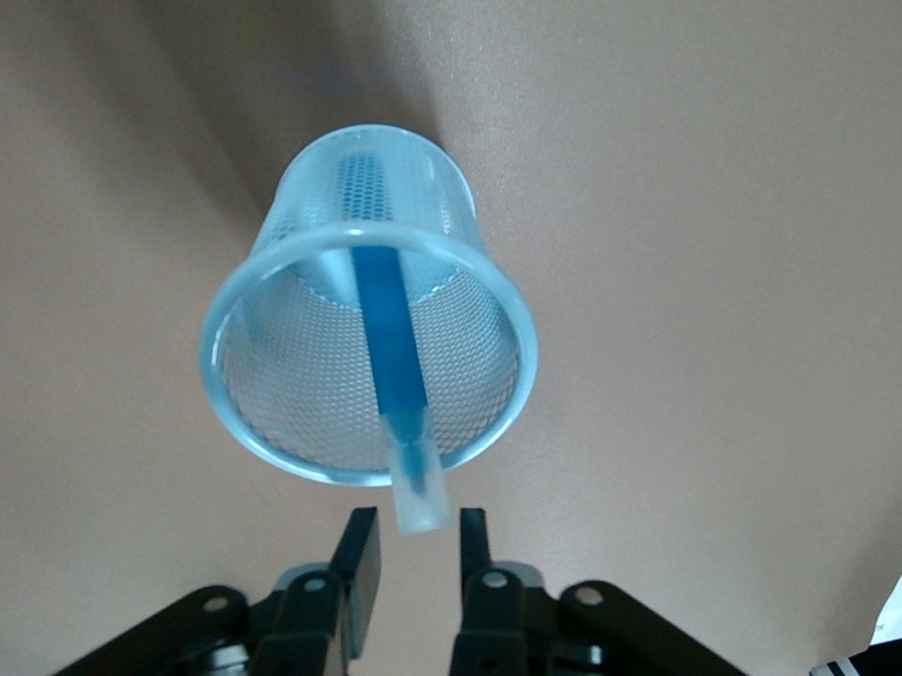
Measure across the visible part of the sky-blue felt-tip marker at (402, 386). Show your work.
Actual size ≈ 1.4 cm
Edges: (376, 392), (424, 383)
Size in pixels = sqrt((424 - 376)^2 + (392 - 383)^2) = 49 px
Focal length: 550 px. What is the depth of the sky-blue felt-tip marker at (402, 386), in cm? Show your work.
Distance from the camera = focal length * actual size / size in pixels = 550 * 1.4 / 49 = 15.7 cm
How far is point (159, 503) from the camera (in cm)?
30.0
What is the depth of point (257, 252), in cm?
12.0
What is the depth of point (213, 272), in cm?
22.2
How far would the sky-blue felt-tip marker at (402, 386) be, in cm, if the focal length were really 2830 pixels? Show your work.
Distance from the camera = focal length * actual size / size in pixels = 2830 * 1.4 / 49 = 80.9 cm
